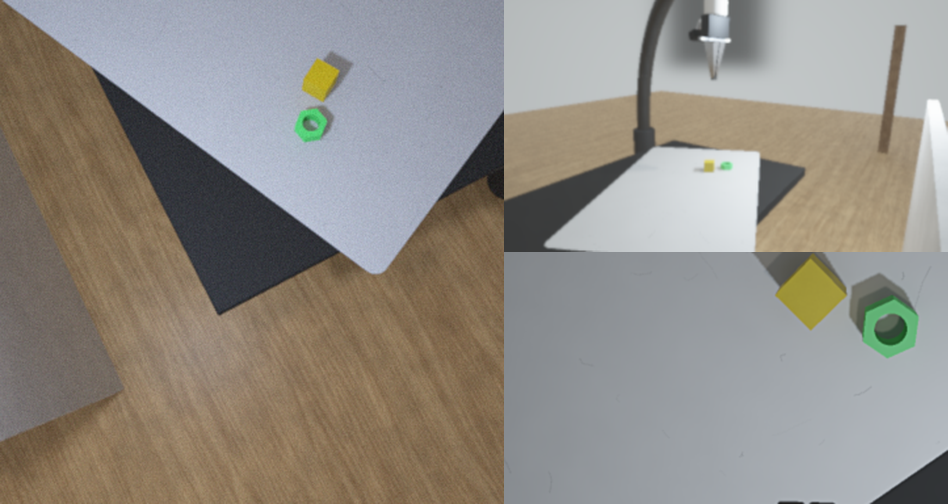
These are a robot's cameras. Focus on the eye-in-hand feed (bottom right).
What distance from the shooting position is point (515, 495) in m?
0.452

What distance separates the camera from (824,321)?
369mm

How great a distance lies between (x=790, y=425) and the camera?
39.6 cm

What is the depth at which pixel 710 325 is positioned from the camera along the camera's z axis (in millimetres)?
384

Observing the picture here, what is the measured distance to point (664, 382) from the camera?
1.321 feet

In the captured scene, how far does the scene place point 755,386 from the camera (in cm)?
39.2
